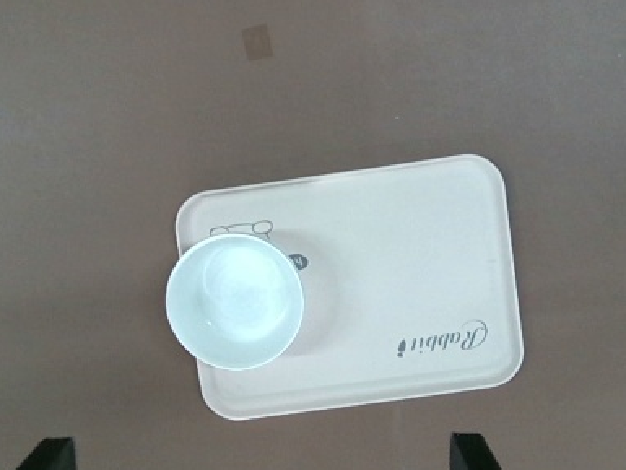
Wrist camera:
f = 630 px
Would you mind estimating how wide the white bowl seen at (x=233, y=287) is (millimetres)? About 117 millimetres.
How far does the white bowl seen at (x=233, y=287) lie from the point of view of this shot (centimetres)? About 57.8 centimetres.
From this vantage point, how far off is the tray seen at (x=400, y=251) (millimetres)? About 585 millimetres.
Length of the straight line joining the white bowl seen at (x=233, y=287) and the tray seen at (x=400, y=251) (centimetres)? About 15.8 centimetres.
